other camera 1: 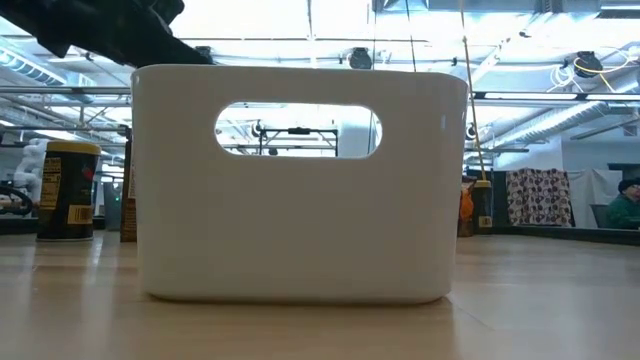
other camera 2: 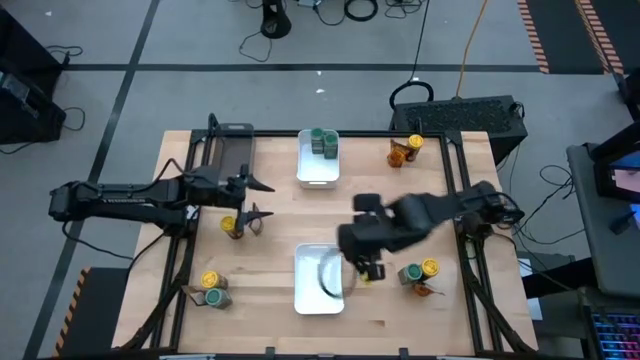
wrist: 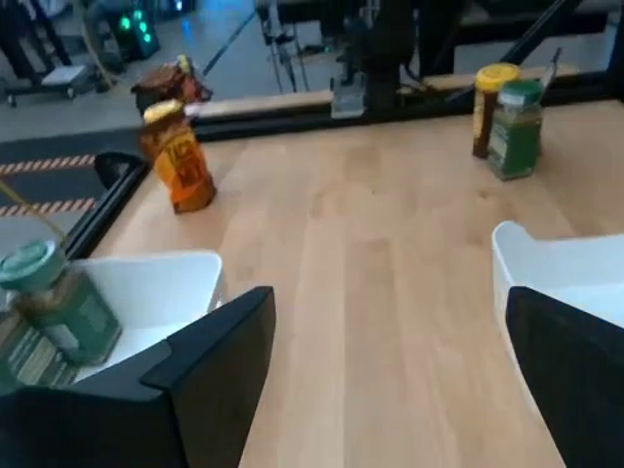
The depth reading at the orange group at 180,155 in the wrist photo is 20.2 inches.
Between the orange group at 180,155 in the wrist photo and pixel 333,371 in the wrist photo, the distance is 12.6 inches.
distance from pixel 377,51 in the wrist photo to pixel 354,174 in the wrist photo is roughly 7.2 inches
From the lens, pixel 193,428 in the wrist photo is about 2.6 inches away.
